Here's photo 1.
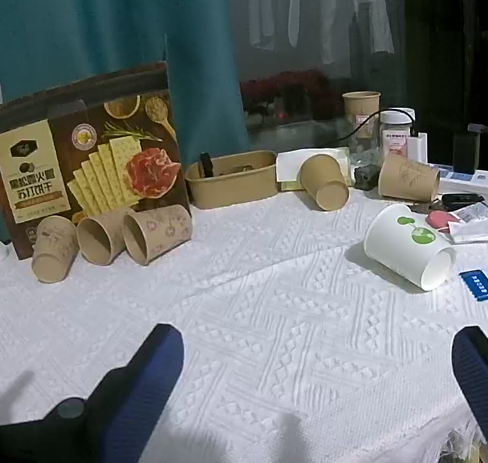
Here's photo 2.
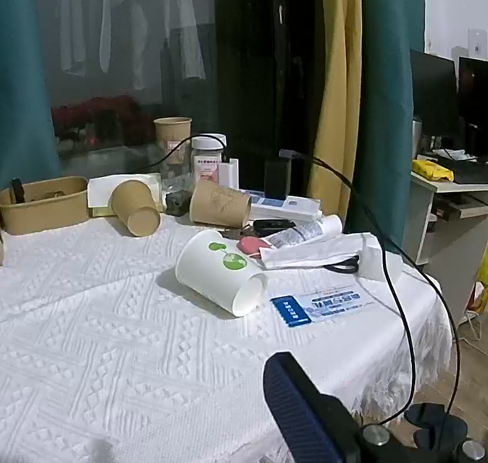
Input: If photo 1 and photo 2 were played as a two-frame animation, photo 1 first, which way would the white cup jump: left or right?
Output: Left.
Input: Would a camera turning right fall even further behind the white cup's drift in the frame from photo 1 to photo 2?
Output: Yes.
